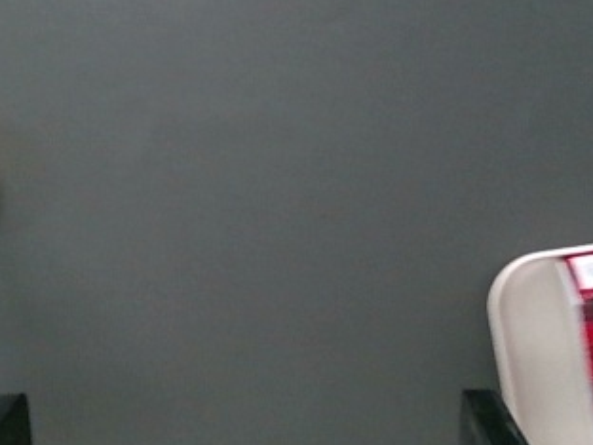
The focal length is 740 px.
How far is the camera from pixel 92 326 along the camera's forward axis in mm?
513

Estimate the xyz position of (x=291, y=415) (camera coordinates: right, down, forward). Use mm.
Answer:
(-3, 127, 501)

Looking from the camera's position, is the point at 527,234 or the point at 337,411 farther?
the point at 337,411

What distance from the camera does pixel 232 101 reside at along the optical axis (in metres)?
0.462

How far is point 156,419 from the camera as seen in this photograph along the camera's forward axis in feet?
1.701

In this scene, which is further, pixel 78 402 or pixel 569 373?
pixel 78 402

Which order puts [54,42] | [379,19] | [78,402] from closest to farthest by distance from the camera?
[379,19], [54,42], [78,402]

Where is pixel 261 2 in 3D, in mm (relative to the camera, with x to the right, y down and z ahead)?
(-22, -135, 445)

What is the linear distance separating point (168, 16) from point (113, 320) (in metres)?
0.208

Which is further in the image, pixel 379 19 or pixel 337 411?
pixel 337 411

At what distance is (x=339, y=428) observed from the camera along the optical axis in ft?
1.631

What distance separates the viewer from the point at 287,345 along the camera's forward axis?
1.611ft

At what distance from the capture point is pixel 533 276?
17.63 inches

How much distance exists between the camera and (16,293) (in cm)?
51.9

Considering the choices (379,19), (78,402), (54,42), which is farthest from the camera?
(78,402)

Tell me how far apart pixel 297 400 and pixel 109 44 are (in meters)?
0.263

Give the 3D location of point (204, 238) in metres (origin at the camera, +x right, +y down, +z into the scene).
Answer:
(-0.060, 0.010, 0.486)

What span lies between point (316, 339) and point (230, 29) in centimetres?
20.6

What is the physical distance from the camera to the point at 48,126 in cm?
48.8

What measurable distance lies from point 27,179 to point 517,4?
33.6 cm

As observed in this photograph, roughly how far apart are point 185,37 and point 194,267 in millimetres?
150

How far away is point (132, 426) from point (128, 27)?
0.272 m

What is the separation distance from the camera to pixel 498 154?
0.441 metres
